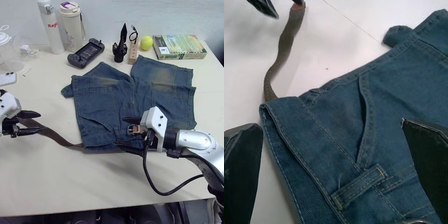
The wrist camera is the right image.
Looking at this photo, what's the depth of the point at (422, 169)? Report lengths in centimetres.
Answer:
About 8.6 centimetres from the camera.
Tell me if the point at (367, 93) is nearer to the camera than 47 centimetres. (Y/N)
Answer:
Y
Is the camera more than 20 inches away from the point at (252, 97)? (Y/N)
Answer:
N
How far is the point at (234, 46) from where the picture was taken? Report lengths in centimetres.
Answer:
It's roughly 29.2 centimetres from the lens.
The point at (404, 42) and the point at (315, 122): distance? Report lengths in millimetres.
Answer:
Around 201 millimetres.
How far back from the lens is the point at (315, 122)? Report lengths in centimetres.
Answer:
About 20.2 centimetres from the camera.
